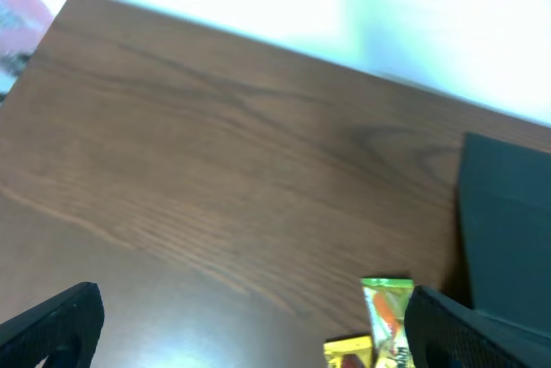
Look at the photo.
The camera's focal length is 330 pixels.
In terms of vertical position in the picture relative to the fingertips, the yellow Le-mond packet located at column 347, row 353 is further down.
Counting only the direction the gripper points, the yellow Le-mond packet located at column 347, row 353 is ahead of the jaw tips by 18.5 cm.
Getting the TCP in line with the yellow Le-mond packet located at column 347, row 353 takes 11.1 cm right and 26.9 cm down.
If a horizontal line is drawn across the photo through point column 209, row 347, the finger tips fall above it.
